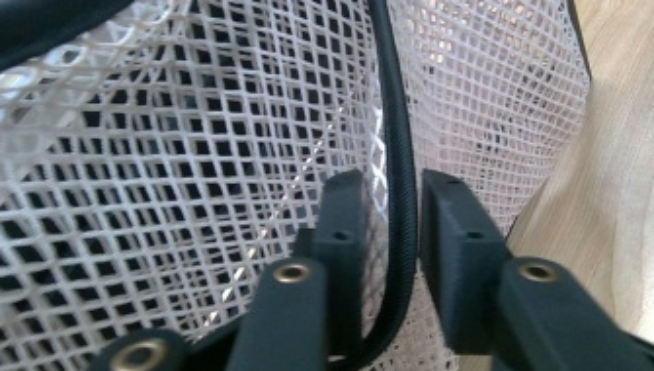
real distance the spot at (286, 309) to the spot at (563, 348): 3.7 cm.
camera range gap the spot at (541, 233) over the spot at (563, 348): 20.4 cm.
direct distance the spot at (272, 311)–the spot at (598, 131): 28.3 cm.
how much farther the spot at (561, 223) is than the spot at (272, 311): 18.9 cm.
